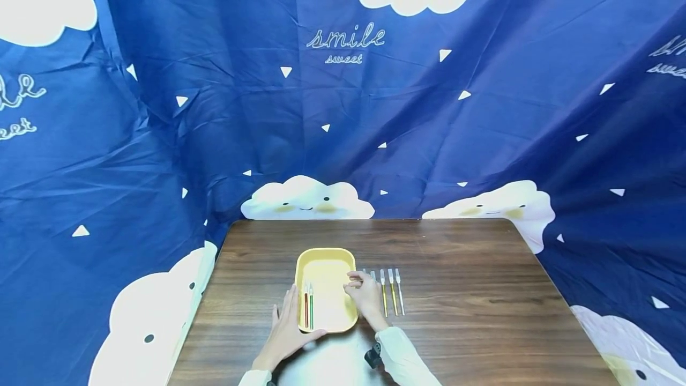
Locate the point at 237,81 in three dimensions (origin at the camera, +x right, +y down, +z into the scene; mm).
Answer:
(-217, -267, 556)

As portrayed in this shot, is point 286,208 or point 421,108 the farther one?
point 286,208

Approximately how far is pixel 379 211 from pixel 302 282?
0.37m

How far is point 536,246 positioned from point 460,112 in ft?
1.85

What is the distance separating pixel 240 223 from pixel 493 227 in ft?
3.02

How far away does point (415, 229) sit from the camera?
907 mm

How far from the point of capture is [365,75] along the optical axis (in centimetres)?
54.3

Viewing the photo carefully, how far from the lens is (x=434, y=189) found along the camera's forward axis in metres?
0.77

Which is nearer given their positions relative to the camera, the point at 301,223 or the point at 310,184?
the point at 310,184

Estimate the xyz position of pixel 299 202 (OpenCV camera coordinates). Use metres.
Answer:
(-0.125, 0.036, 0.871)

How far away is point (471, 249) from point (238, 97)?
0.83 m

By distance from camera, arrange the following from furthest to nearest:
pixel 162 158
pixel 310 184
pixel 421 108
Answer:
pixel 310 184, pixel 421 108, pixel 162 158

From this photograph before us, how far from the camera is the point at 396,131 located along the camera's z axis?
657 millimetres

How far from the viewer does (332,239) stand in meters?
0.90

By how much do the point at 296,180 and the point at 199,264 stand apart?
36.6 cm

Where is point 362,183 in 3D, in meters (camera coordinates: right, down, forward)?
(0.080, -0.032, 0.804)

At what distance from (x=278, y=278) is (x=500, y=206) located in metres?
0.76

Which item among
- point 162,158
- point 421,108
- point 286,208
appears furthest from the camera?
point 286,208

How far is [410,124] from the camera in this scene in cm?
64.3

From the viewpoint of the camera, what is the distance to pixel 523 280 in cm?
75.2

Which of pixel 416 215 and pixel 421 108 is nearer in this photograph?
pixel 421 108

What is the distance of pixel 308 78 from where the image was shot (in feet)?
1.78

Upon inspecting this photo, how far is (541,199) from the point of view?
0.79 metres
